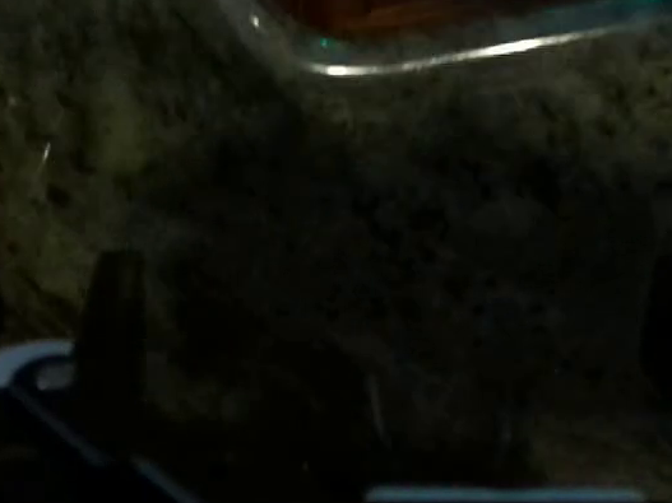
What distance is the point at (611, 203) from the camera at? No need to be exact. 43 centimeters
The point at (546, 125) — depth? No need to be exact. 41 centimeters
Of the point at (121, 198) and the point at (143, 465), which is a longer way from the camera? the point at (121, 198)
